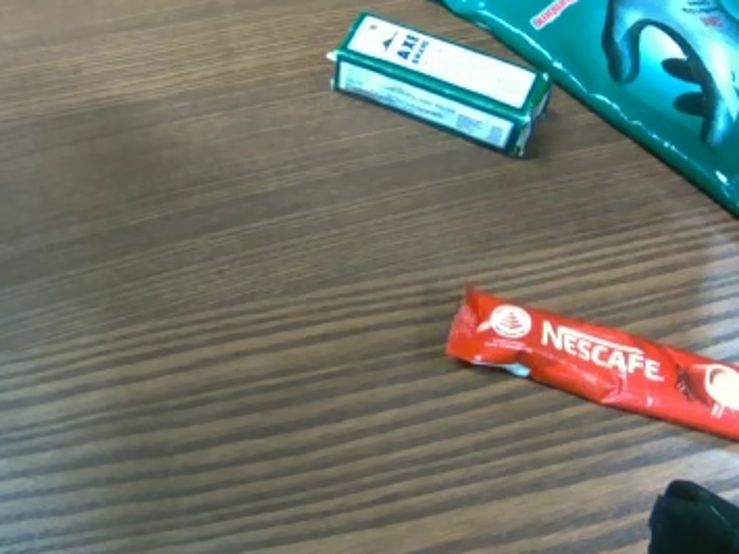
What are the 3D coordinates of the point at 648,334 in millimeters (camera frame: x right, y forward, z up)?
(110, 278, -23)

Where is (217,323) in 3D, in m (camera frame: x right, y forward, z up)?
(-0.060, 0.260, -0.018)

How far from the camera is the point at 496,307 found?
10.37 inches

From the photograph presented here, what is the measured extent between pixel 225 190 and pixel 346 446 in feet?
0.404

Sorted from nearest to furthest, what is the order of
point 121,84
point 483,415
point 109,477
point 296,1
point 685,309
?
point 109,477 < point 483,415 < point 685,309 < point 121,84 < point 296,1

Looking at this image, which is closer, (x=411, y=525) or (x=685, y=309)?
(x=411, y=525)

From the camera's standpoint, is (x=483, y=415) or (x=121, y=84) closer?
(x=483, y=415)

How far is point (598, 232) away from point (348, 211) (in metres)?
0.108

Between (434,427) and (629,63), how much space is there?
0.207 meters

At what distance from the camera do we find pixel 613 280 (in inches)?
11.38

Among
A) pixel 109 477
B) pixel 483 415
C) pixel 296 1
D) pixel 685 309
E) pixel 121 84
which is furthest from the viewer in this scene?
pixel 296 1

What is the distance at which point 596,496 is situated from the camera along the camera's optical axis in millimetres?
244

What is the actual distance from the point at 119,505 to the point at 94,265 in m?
0.097

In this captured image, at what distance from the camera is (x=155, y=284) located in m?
0.266

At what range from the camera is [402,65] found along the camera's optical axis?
305mm

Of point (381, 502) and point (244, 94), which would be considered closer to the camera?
point (381, 502)

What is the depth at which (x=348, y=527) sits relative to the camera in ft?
0.750

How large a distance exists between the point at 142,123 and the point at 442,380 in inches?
7.03

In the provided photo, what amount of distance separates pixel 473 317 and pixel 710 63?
190 millimetres

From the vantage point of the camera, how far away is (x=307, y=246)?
0.925 feet

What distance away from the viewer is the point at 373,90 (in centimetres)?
31.8

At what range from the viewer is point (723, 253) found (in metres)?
0.301

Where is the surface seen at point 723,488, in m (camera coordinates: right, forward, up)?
(0.125, 0.250, -0.075)
